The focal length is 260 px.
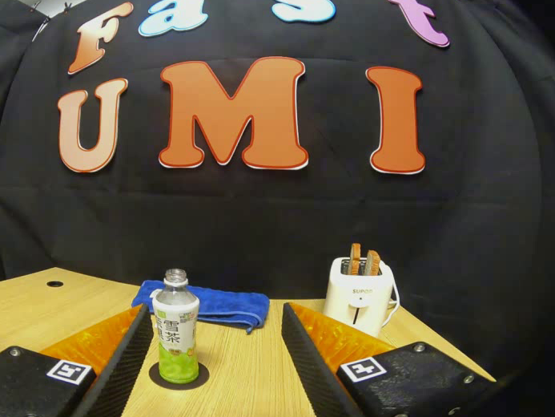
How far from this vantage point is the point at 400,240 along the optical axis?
57.6 centimetres

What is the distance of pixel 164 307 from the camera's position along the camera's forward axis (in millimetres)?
252

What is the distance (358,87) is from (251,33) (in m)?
0.33

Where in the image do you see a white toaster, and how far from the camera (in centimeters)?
[359,294], 37.9 centimeters

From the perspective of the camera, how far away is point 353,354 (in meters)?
0.09

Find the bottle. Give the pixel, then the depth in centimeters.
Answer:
(176,338), 25.6 centimeters

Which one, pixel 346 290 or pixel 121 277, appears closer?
pixel 346 290

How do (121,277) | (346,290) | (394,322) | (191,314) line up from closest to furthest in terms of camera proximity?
1. (191,314)
2. (346,290)
3. (394,322)
4. (121,277)

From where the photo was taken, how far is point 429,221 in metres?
0.57

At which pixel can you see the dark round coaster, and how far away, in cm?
[202,375], 30.3 cm

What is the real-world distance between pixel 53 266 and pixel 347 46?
117.9 centimetres

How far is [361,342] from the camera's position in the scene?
10.2 centimetres

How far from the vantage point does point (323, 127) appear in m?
0.55

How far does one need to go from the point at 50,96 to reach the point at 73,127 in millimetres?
215

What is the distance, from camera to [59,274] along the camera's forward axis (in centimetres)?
56.3

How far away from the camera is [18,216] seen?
0.54 m

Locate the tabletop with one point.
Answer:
(251, 414)

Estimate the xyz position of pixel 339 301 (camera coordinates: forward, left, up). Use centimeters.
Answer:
(39.0, -10.8, -17.0)

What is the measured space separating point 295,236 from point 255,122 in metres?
0.30

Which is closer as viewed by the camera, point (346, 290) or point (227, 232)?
point (346, 290)

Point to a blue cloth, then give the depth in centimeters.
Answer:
[211,305], 49.7 centimeters

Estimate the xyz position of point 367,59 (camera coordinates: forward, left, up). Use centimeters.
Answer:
(53.6, -26.3, 41.7)
